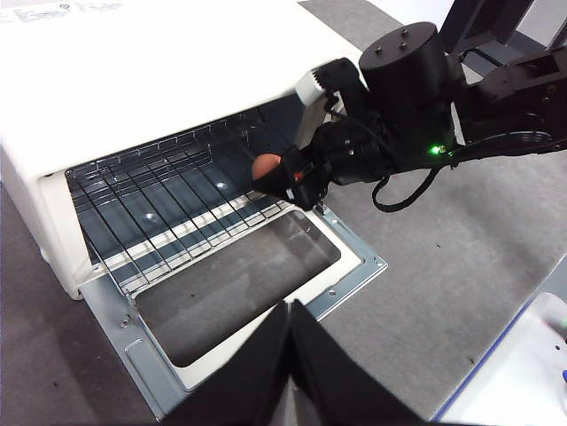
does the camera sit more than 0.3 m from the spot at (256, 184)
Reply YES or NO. YES
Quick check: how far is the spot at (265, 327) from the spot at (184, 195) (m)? around 0.426 m
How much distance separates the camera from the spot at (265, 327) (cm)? around 10.1 cm
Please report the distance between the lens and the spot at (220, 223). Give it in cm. around 47.2 cm
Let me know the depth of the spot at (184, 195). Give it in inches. around 19.9 in
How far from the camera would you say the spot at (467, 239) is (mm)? around 600 mm
